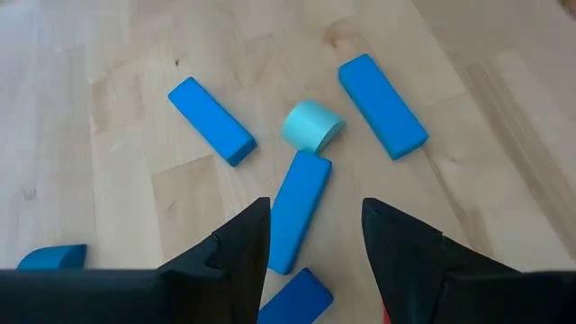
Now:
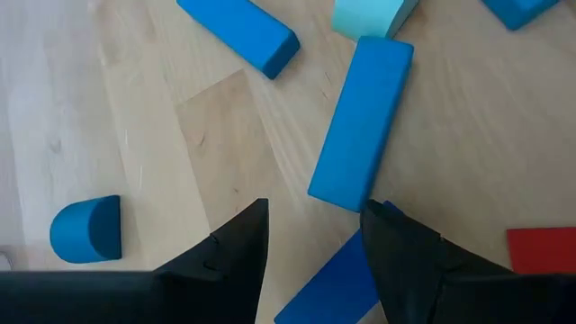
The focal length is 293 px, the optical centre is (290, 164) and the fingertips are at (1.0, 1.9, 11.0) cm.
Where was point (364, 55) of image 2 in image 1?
[300, 160]
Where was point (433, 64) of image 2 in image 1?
[345, 174]
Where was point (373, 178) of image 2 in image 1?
[297, 250]
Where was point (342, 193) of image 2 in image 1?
[274, 259]
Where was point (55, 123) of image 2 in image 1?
[33, 173]
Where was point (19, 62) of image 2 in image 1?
[8, 114]
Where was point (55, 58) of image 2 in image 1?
[46, 117]
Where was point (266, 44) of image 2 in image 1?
[232, 141]
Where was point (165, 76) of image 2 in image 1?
[145, 149]
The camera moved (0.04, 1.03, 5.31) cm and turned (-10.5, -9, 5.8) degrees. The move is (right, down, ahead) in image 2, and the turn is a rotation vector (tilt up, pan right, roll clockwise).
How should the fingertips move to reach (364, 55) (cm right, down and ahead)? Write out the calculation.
Same point in image 1: (300, 160)
Lens distortion: small
With the camera's turn undone = (300, 160) rotated by (10.5, 9, -5.8) degrees = (344, 102)
Disparity in y = 102 − 55 = 47 px
Pixels from centre = 102 − 164 = -62 px
Depth = (focal length × move down − pixels from centre × move ahead) / disparity = (293 × 1.03 − (-62) × 5.31) / 47 = (301.79 − (-329.22)) / 47 = 631.01 / 47 = 13.4 cm
Right of the camera = (x − centre x) × depth / focal length = (364 − 290) × 13.4 / 293 = 3.4 cm
Down from the camera = (y − centre y) × depth / focal length = (55 − 164) × 13.4 / 293 = -5.0 cm
From the fingertips = (right, down, depth) − fingertips = (3.4, -5.0, 13.4) − (1.0, 1.9, 11.0) = (2.4, -6.9, 2.4) cm
Between the fingers? no
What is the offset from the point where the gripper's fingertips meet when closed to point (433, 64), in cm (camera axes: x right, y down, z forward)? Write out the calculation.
Same point in image 1: (345, 174)
Lens distortion: small
With the camera's turn undone = (345, 174) rotated by (10.5, 9, -5.8) degrees = (394, 111)
Disparity in y = 111 − 64 = 47 px
Pixels from centre = 111 − 164 = -53 px
Depth = (focal length × move down − pixels from centre × move ahead) / disparity = (293 × 1.03 − (-53) × 5.31) / 47 = (301.79 − (-281.43)) / 47 = 583.22 / 47 = 12.4 cm
Right of the camera = (x − centre x) × depth / focal length = (433 − 290) × 12.4 / 293 = 6.1 cm
Down from the camera = (y − centre y) × depth / focal length = (64 − 164) × 12.4 / 293 = -4.2 cm
From the fingertips = (right, down, depth) − fingertips = (6.1, -4.2, 12.4) − (1.0, 1.9, 11.0) = (5.1, -6.1, 1.4) cm
Between the fingers? no
